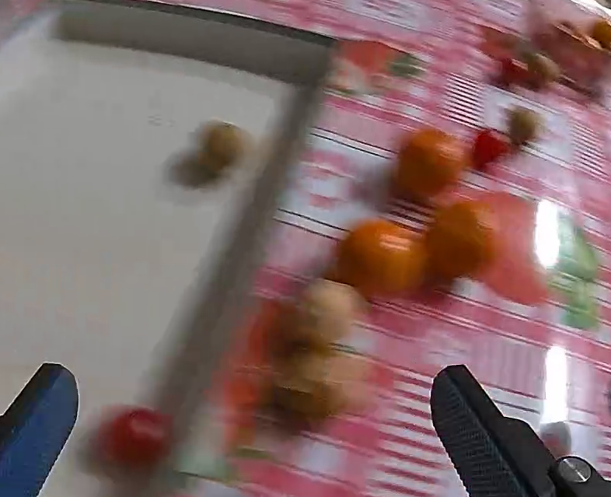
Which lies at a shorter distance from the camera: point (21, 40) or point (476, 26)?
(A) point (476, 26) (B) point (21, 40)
B
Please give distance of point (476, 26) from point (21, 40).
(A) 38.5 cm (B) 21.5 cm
A
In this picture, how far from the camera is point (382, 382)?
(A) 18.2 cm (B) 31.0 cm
A
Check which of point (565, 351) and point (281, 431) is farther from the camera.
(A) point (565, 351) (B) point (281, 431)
A
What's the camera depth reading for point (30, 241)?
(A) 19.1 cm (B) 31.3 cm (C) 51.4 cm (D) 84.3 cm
A
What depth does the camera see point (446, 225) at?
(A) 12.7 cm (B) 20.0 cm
B
